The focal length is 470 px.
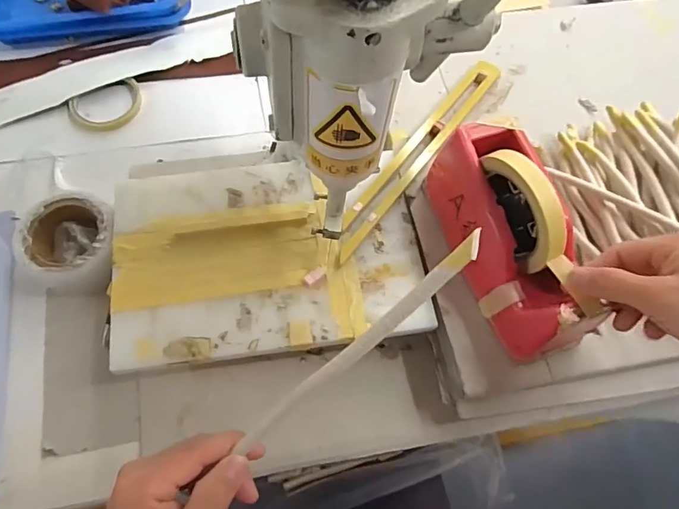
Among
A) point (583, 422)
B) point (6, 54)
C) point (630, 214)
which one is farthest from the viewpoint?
point (583, 422)

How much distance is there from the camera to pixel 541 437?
47.98 inches

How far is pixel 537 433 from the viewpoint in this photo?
3.997ft

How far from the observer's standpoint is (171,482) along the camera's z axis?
282 mm

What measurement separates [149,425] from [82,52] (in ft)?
1.585

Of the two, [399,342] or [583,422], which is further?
[583,422]

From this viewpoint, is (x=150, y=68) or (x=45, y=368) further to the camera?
(x=150, y=68)

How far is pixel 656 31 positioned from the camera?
613 mm

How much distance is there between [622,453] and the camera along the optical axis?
115.0cm

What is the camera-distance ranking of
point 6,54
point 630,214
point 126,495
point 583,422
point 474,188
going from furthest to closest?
point 583,422
point 6,54
point 630,214
point 474,188
point 126,495

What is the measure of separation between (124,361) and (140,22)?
460 mm

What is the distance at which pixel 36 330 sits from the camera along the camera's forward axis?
0.465 meters

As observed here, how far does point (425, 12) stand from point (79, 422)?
448 mm

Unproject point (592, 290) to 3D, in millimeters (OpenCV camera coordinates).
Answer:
(182, 26, 352)

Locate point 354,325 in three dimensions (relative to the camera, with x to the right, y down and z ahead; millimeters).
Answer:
(14, 66, 440)

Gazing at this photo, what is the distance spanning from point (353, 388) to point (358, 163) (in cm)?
25.9

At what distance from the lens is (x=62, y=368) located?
1.487 ft

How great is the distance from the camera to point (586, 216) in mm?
486

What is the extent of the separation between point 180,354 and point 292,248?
5.63 inches

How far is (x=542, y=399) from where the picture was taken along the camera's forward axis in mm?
459

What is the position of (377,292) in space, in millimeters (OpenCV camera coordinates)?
(35, 36, 455)

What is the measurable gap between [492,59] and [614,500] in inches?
43.01
